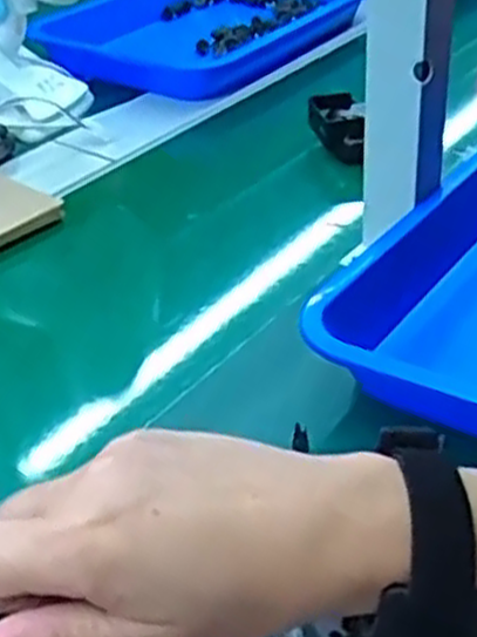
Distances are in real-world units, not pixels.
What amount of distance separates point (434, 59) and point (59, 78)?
44.7 centimetres

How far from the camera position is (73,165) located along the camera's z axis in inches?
32.06

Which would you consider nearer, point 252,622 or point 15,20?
point 252,622

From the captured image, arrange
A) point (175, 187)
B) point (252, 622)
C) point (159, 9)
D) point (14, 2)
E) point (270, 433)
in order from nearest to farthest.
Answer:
point (252, 622) < point (270, 433) < point (14, 2) < point (175, 187) < point (159, 9)

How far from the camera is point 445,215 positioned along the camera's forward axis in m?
0.80

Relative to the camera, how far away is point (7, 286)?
100.1cm

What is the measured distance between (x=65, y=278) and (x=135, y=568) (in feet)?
2.52

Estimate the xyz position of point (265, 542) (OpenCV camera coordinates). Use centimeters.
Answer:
(0.8, 6.8, 28.7)

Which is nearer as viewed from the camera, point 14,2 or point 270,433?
point 270,433

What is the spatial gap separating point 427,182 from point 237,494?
0.37 meters

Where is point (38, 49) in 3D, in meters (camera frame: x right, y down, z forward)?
(-0.214, -0.286, 0.963)

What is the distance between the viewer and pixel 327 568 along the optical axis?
288 millimetres

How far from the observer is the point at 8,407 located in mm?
1115

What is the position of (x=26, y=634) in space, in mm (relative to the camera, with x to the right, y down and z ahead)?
(-64, 94, 283)

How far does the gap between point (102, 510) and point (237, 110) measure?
685 millimetres

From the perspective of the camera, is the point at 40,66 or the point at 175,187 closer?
the point at 40,66

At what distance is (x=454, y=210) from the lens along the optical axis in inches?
31.02

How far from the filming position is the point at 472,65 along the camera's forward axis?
1.07 metres

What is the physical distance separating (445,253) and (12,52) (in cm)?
44.9

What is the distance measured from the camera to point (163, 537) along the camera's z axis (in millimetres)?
283

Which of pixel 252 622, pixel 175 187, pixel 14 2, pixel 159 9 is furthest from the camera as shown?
pixel 159 9

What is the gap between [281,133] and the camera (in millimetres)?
936

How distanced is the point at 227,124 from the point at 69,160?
0.624 feet
